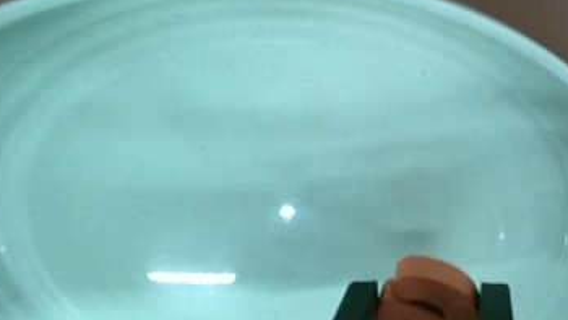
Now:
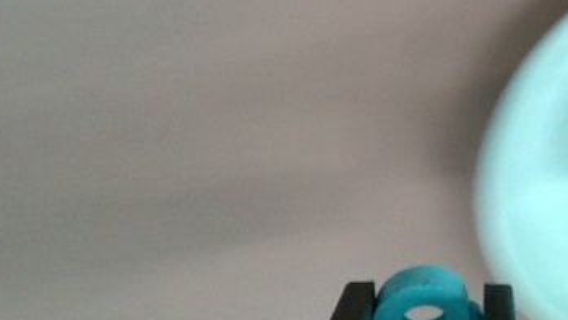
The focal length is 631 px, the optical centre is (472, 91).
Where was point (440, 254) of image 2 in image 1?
out of view
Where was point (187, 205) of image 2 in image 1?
out of view
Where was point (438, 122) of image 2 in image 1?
out of view
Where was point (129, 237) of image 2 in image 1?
out of view
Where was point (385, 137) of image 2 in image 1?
out of view
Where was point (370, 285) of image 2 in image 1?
on the gripper
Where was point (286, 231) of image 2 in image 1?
out of view
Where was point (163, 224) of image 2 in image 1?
out of view
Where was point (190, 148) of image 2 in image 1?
out of view
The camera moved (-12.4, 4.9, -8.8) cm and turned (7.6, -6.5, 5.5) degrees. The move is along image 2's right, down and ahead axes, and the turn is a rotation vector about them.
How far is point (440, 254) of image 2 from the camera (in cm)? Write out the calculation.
Match in image 1: out of view, so can't triangulate
Depth by eye ≈ 28.0 cm
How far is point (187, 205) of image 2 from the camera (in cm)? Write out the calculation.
Match in image 1: out of view, so can't triangulate
Depth by eye ≈ 25.9 cm
